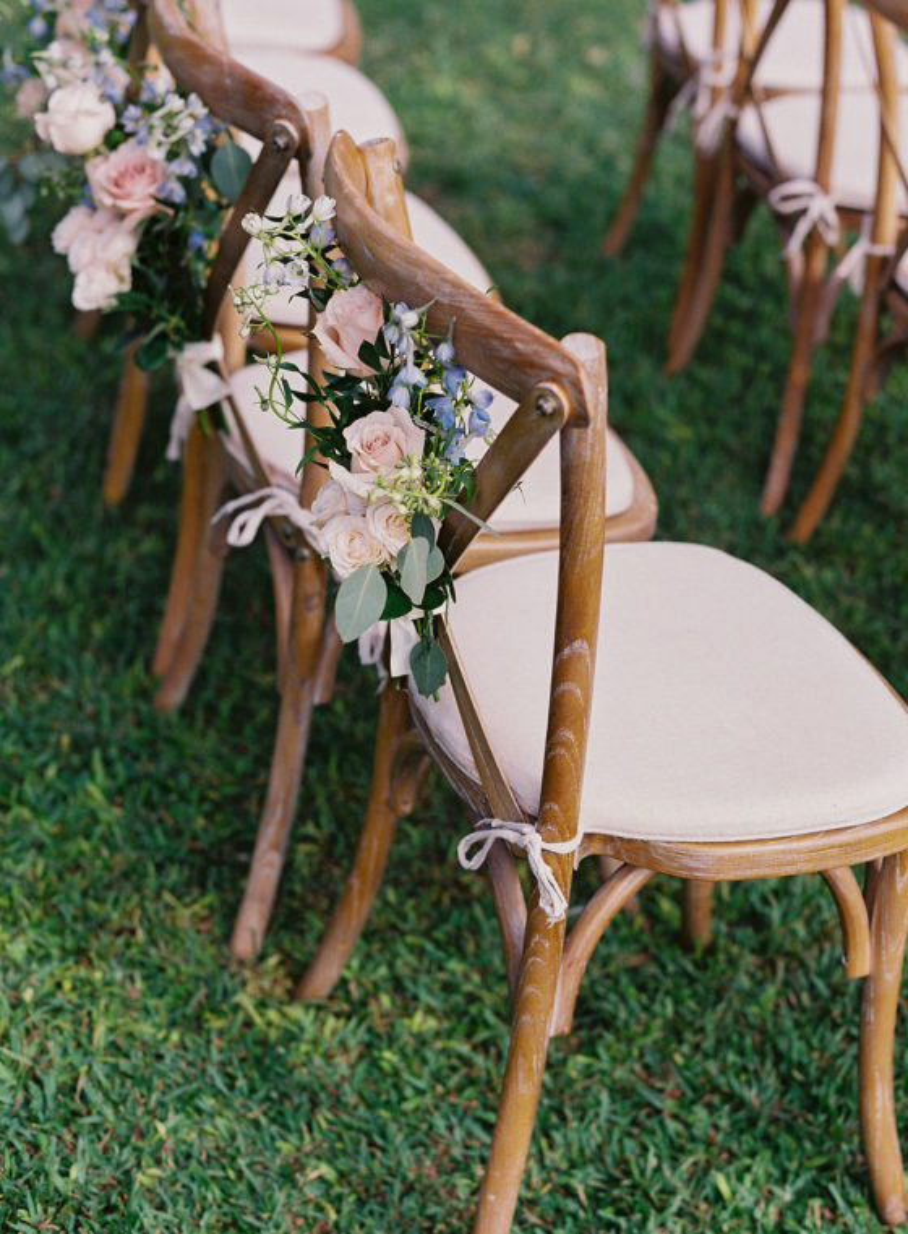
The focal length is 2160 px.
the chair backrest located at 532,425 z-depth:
5.0 feet.
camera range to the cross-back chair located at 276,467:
6.9 feet.
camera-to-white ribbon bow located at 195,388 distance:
7.0 feet.
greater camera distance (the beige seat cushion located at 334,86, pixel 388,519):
The beige seat cushion located at 334,86.
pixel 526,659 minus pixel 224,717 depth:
-2.3 feet.
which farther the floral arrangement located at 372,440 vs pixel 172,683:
Pixel 172,683.
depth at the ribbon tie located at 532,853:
5.6 feet.
